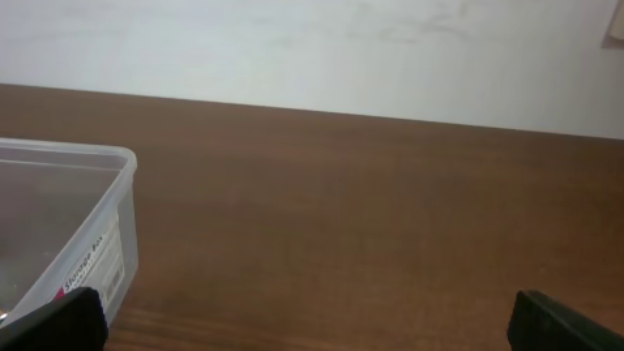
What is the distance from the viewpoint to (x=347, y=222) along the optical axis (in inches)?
16.03

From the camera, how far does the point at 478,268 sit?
36.7 centimetres

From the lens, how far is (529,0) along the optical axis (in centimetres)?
53.1

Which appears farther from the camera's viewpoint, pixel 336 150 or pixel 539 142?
pixel 539 142

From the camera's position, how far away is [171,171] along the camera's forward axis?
0.464 meters

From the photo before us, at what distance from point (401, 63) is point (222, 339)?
442 mm

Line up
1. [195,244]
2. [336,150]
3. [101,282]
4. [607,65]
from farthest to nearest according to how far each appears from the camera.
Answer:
[607,65] → [336,150] → [195,244] → [101,282]

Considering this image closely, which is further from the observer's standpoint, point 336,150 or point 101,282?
point 336,150

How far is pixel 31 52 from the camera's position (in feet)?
2.015

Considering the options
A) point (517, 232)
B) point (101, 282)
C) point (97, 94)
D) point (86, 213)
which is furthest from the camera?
point (97, 94)

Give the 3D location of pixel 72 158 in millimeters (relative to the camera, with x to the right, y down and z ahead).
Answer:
(-167, -12, 290)

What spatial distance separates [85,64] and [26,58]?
9.2 cm

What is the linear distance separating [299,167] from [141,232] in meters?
0.187

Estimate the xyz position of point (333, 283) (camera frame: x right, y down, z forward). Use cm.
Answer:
(1.7, 8.6, 34.1)

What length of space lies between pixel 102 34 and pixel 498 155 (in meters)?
0.571

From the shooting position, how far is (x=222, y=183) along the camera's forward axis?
1.477ft

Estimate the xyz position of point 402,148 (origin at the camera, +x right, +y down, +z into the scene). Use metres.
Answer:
(0.116, -0.035, 0.544)

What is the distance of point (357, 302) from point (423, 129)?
1.101ft

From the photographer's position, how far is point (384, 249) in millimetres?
378

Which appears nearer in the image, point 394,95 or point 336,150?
point 336,150

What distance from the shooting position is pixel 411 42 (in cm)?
57.2

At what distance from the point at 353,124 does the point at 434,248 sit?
0.259 m

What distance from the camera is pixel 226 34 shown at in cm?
58.5
